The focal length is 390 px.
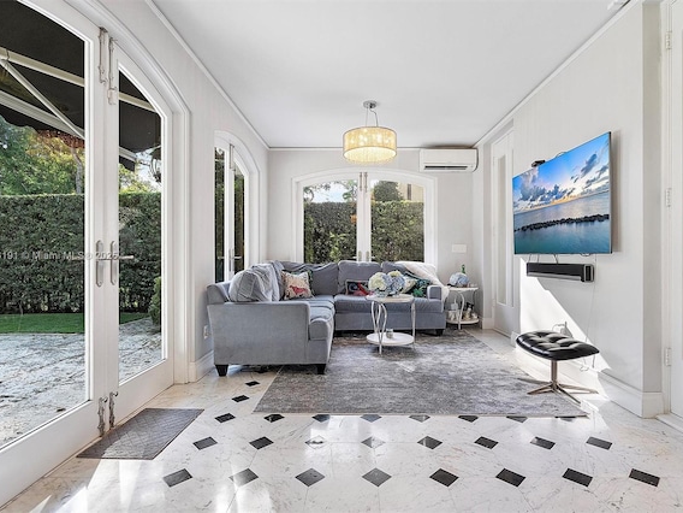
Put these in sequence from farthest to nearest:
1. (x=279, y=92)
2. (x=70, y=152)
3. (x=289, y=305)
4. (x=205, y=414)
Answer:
(x=279, y=92), (x=289, y=305), (x=205, y=414), (x=70, y=152)

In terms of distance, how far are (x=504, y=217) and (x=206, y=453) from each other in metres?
4.34

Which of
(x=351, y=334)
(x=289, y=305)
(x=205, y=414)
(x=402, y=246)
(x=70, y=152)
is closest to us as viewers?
(x=70, y=152)

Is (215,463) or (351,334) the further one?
(351,334)

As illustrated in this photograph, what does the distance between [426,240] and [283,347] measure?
11.5 feet

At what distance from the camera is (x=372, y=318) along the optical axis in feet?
15.6

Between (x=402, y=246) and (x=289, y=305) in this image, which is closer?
(x=289, y=305)

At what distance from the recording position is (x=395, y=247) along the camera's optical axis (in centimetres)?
605

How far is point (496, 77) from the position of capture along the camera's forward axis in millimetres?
3492

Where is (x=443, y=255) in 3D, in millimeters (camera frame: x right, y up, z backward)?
(1571, 10, -5924)

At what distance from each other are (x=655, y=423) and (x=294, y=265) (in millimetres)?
4364

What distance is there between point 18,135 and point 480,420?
9.27 feet

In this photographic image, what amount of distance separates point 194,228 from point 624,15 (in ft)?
11.2

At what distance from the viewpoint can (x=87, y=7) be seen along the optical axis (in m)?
2.03

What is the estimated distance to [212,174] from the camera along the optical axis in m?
3.66

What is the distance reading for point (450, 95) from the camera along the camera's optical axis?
391 cm

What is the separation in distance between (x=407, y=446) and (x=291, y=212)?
4410mm

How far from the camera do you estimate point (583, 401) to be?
2.66 m

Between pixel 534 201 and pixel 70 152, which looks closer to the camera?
pixel 70 152

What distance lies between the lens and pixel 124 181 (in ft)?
8.15

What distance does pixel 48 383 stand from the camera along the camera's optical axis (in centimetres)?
189

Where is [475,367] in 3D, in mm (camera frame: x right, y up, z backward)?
(1210, -1001, -3454)

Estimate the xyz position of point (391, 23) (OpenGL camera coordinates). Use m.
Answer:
(0.35, 1.62, -2.68)
